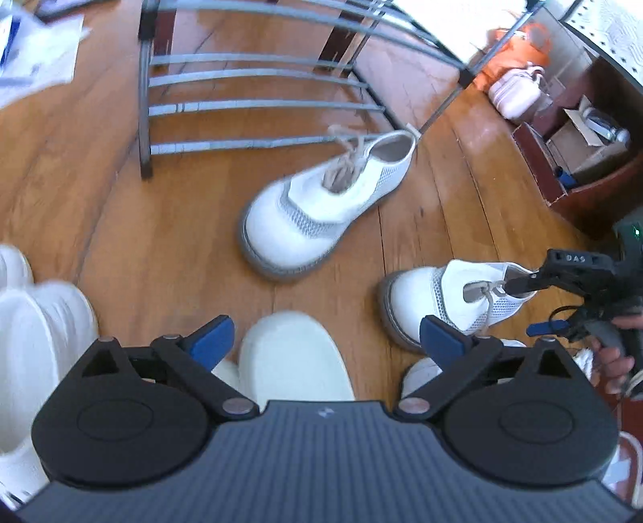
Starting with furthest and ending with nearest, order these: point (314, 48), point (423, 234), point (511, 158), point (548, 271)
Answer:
point (511, 158) → point (314, 48) → point (423, 234) → point (548, 271)

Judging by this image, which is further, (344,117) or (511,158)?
(511,158)

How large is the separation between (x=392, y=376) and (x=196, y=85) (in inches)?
18.56

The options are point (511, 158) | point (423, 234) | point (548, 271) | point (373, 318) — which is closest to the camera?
point (548, 271)

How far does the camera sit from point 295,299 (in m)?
0.291

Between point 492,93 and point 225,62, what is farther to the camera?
point 492,93

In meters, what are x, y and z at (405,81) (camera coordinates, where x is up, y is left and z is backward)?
(0.463, -0.219, -0.696)

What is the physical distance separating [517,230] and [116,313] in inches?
28.91

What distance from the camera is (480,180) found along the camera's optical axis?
23.70 inches

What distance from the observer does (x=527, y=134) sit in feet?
2.850

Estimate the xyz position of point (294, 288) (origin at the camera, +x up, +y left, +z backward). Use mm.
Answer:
(-35, 29, -296)

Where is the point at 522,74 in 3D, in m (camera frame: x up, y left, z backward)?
(0.713, -0.792, -0.841)

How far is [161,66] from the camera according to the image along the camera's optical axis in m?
0.359

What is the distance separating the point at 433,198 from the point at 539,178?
678 millimetres

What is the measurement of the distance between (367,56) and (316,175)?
2.009 feet

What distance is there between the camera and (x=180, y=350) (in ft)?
0.268

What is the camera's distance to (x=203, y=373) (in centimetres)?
7.2

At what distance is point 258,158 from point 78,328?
0.276 meters

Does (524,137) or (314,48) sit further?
(524,137)

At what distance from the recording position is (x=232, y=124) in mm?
363

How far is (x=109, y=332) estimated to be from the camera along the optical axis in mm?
200

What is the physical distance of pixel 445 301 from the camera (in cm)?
29.7

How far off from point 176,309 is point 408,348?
240mm
